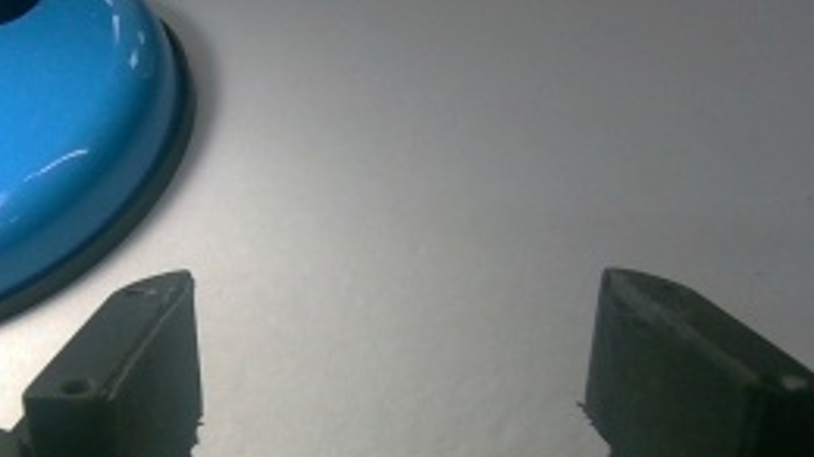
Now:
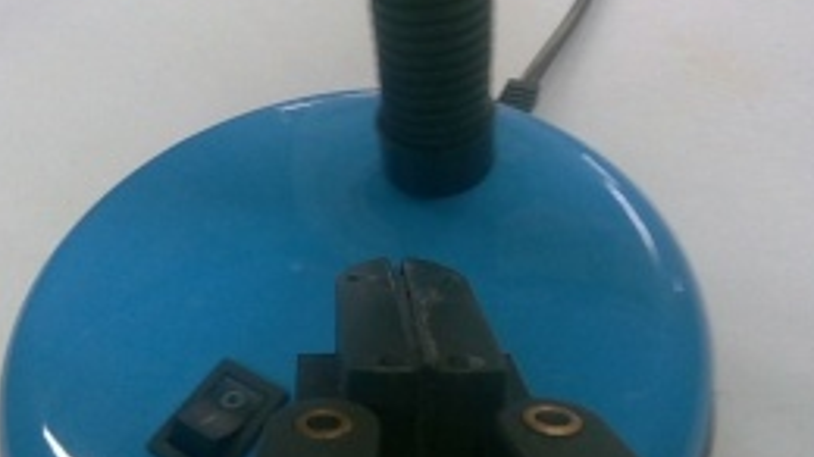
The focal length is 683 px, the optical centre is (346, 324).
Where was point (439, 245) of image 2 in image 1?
out of view
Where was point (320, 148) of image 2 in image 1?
out of view
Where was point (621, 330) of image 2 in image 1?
[89, 73]
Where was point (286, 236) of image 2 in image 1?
out of view
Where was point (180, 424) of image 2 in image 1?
out of view
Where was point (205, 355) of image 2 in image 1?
out of view
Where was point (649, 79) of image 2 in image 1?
out of view
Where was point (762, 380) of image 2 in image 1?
[228, 107]
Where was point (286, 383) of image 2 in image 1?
out of view
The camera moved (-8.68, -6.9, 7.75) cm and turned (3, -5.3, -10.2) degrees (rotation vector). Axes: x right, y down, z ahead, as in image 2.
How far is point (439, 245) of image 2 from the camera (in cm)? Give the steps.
Same point in image 1: out of view, so can't triangulate
Estimated depth ~ 13.1 cm
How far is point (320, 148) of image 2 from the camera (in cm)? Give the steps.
Same point in image 1: out of view, so can't triangulate
Estimated depth ~ 15.0 cm
